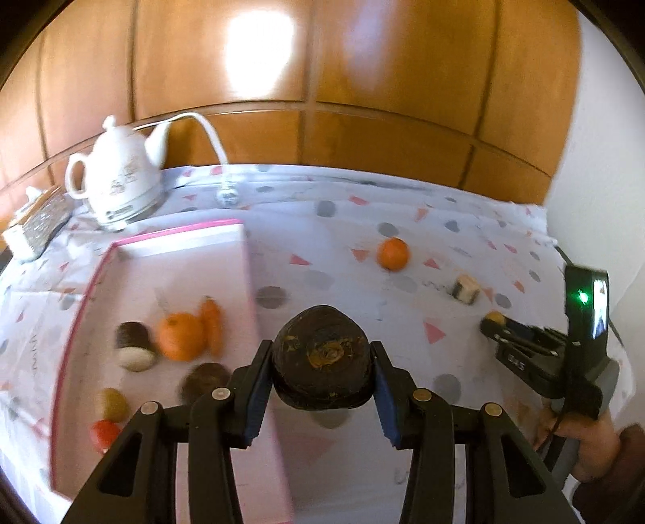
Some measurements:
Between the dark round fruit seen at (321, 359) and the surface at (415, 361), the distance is one hundred thirty-nine millimetres.
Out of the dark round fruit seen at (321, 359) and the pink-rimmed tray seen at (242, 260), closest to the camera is the dark round fruit.
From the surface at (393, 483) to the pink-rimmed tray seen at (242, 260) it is two hundred fifty-six millimetres.
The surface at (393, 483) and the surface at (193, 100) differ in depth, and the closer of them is the surface at (393, 483).
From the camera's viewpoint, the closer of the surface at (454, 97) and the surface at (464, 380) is the surface at (464, 380).
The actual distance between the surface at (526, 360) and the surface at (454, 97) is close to five hundred ten millimetres.
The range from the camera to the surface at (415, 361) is one hundred ninety-nine millimetres.
